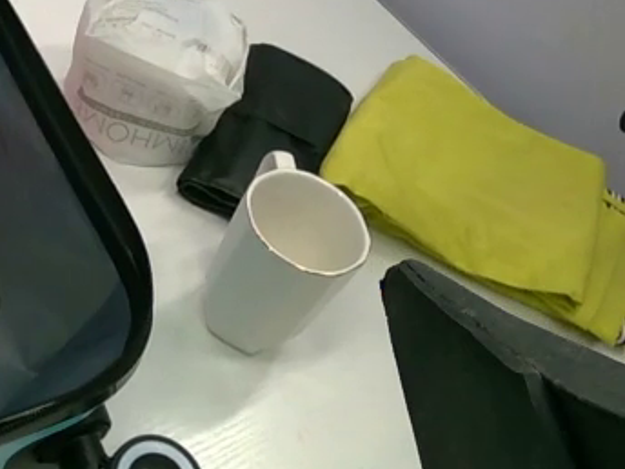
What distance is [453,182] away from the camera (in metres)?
0.685

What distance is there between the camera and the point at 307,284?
0.426 meters

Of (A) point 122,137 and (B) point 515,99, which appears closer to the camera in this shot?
(A) point 122,137

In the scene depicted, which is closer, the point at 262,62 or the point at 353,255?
the point at 353,255

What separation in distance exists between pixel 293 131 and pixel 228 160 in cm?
8.1

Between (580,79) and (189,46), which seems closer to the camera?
(189,46)

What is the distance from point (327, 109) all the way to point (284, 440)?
321 millimetres

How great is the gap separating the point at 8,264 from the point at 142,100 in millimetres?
163

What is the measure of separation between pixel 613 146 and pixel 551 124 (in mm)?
74

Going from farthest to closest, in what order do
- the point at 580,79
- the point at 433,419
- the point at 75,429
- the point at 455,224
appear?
the point at 580,79 > the point at 455,224 > the point at 75,429 > the point at 433,419

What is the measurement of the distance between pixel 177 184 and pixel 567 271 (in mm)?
353

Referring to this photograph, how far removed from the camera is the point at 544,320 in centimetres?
65.7

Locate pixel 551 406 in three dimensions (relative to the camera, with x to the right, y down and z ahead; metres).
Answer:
(0.025, 0.018, 0.080)

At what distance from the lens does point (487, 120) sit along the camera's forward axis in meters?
0.786

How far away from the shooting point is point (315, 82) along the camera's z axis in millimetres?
690

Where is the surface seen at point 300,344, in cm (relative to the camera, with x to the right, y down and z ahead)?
(-1.0, 7.9, 52.6)

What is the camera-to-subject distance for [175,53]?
0.496m

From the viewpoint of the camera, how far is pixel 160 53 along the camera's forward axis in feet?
1.613

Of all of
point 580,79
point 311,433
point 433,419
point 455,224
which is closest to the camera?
point 433,419

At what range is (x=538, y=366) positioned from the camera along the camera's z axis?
90mm

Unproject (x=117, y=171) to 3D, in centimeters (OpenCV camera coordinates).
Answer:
(-15.5, -5.0, 54.7)

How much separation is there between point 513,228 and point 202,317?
12.51 inches

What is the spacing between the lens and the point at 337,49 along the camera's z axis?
81.5cm
